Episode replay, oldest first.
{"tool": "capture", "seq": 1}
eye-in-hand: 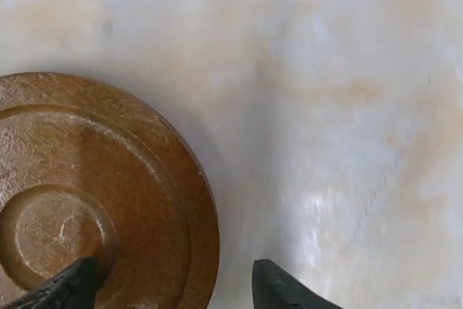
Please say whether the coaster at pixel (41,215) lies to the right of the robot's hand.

no

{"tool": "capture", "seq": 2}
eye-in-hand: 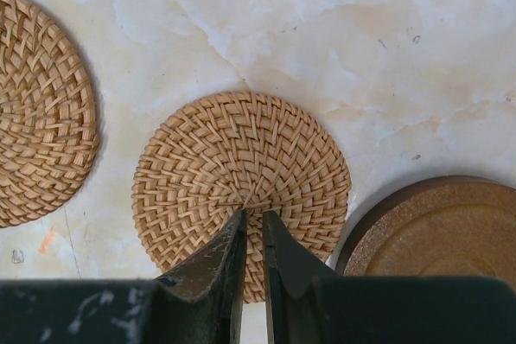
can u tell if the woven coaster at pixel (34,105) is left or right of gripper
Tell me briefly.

Left, I think.

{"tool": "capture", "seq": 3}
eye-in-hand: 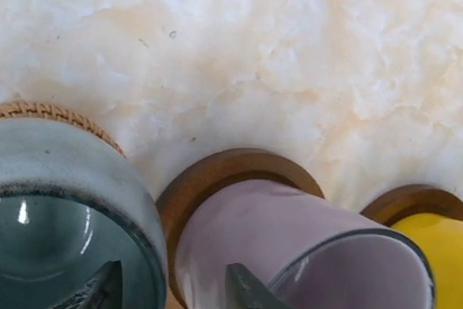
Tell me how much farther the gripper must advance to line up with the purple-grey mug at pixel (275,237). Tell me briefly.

14 mm along the approach axis.

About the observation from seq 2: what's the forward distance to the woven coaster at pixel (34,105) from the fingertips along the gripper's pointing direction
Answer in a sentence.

That'd be 33 mm.

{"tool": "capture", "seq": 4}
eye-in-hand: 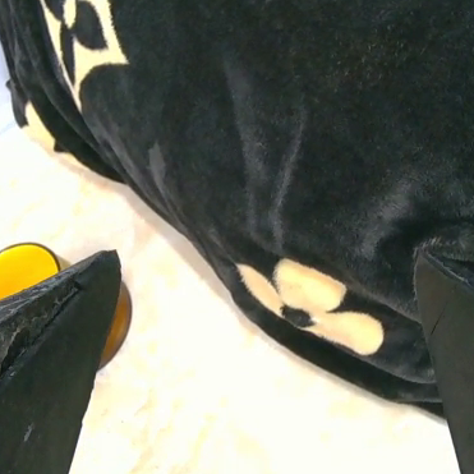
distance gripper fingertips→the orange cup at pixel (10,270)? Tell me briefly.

Approximately 335 mm.

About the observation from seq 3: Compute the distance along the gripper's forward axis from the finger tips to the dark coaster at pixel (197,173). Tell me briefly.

72 mm ahead.

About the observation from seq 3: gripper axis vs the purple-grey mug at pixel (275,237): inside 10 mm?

no

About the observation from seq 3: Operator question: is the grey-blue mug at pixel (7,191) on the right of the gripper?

no

